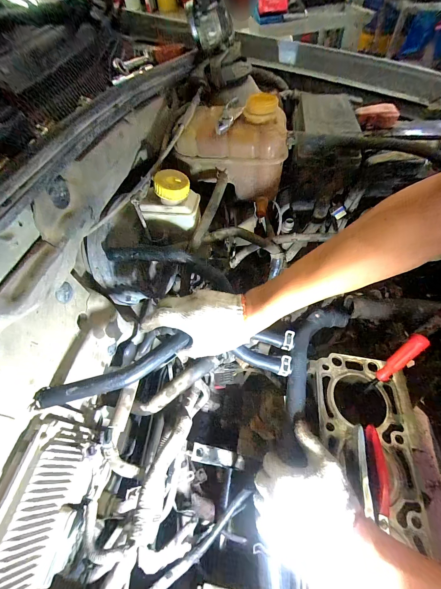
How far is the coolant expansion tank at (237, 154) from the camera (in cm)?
45.9
